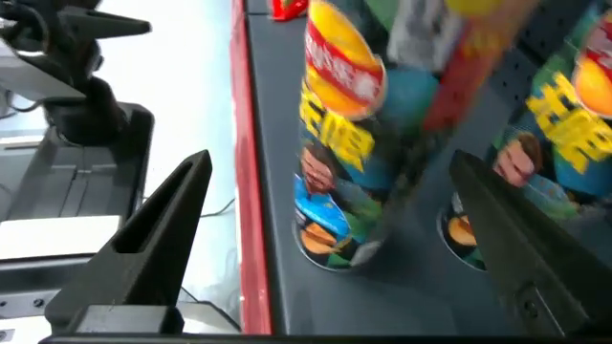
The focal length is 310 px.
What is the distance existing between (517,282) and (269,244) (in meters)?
0.18

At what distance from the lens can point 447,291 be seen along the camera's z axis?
227 mm

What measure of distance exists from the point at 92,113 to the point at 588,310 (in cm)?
50.5

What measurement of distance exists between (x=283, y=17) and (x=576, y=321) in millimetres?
466

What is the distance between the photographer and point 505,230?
3.53 inches

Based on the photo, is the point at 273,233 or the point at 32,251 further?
the point at 32,251

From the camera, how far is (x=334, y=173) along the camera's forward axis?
148 mm

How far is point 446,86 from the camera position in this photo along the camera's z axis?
0.10 meters

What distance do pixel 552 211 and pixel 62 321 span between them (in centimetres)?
20.9

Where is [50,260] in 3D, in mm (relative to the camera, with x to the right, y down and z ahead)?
(-296, 104, 361)

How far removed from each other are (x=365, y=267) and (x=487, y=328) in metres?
0.09

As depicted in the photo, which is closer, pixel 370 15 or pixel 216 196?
pixel 370 15

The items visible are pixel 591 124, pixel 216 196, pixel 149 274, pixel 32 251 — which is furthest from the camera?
pixel 216 196

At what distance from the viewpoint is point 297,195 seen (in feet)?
0.63

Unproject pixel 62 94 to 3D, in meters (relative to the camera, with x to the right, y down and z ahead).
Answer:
(-0.299, -0.096, 0.383)

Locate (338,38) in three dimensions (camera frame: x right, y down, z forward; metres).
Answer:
(0.011, -0.043, 0.101)

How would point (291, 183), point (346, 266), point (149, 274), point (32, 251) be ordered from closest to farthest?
point (149, 274) → point (346, 266) → point (291, 183) → point (32, 251)

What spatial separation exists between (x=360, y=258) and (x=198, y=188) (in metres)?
0.13

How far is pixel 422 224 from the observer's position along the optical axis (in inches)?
10.19

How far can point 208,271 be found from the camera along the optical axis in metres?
1.13

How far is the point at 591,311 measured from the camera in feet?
0.21

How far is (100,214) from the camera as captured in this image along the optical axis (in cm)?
39.8

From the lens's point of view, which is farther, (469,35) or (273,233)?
(273,233)
